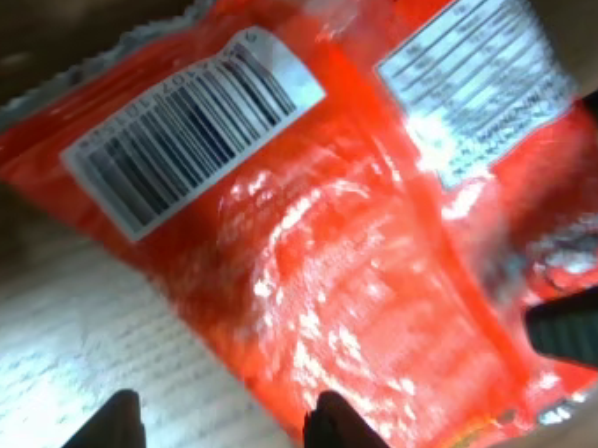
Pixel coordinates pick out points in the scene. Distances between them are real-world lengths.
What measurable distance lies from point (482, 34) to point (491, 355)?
0.073 metres

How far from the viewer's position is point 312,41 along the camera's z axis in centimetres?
10.6

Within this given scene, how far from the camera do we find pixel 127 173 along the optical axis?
0.097 m

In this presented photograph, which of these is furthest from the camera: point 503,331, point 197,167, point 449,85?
point 503,331

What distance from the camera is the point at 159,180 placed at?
0.099 meters

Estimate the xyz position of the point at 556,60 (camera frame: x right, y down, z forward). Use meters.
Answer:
(0.081, -0.052, 0.195)

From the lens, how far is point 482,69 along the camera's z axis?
124mm

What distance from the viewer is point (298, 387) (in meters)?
0.121

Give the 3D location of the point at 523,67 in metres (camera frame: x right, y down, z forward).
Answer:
(0.047, -0.034, 0.130)

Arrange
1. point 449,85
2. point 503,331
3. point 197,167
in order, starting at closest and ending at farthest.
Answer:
point 197,167 < point 449,85 < point 503,331

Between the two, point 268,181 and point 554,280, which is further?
point 554,280

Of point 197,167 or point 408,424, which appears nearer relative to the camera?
point 197,167

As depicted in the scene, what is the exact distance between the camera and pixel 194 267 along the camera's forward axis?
105mm

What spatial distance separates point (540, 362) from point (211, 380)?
0.082 meters

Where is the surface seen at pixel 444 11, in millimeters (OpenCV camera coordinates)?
(28, -42, 118)

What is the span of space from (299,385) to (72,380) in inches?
2.01

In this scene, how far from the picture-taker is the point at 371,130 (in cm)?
11.4

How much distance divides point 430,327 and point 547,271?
0.035 m

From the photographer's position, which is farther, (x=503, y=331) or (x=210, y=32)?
(x=503, y=331)

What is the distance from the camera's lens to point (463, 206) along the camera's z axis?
129mm

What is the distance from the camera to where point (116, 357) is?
12.9cm

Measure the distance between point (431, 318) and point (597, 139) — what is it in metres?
0.062

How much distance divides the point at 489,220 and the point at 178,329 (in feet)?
0.249
